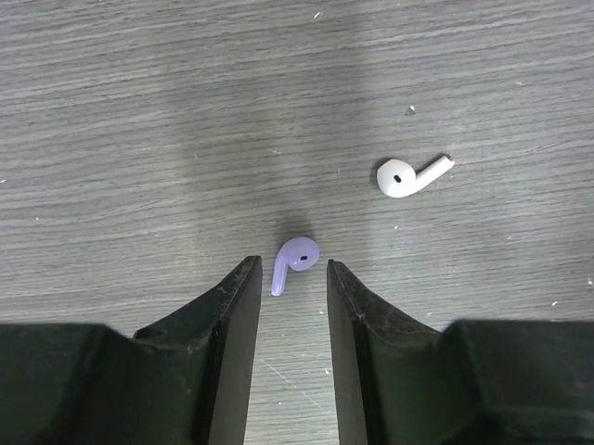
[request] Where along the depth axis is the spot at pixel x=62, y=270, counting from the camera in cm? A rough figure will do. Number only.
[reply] 18
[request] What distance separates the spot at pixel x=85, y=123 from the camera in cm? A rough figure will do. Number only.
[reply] 16
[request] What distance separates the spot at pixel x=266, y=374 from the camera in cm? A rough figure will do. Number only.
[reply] 19
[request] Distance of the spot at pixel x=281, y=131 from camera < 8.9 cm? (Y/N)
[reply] N
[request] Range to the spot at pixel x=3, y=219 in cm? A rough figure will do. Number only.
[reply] 17
